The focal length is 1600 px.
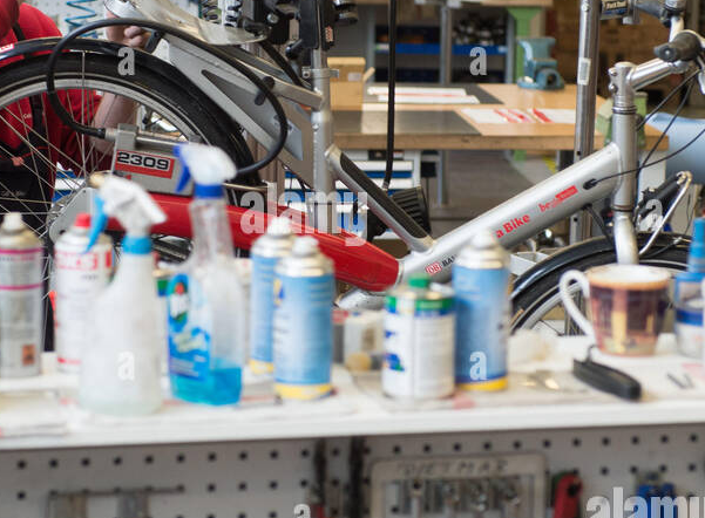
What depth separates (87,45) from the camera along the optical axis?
276 cm

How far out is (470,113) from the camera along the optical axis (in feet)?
15.7

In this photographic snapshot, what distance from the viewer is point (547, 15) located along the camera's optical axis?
31.9 feet

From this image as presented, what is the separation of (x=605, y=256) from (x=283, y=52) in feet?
2.43

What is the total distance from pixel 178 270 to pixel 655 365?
2.04 ft

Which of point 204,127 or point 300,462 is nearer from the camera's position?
point 300,462

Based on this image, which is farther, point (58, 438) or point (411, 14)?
point (411, 14)

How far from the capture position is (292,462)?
6.54 feet

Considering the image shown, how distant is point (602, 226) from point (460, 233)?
40 centimetres

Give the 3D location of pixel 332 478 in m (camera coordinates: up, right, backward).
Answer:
(-0.28, -0.03, -2.00)

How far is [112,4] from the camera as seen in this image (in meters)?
2.99

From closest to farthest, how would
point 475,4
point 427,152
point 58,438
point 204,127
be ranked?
point 58,438 < point 204,127 < point 427,152 < point 475,4

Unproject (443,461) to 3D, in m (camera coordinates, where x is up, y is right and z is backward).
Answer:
(-0.25, 0.11, -2.02)

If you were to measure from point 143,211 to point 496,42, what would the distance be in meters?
7.02

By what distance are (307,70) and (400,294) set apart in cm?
126

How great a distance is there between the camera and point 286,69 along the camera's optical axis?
3.03 metres

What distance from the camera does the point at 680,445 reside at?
6.83 ft

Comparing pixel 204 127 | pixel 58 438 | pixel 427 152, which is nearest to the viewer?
pixel 58 438

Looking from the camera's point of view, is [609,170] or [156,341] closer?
[156,341]

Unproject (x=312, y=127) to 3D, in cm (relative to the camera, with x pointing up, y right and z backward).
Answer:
(25, -8, -302)

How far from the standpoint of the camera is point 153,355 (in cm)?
178

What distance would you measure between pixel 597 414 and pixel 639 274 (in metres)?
0.33

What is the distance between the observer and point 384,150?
15.3 ft
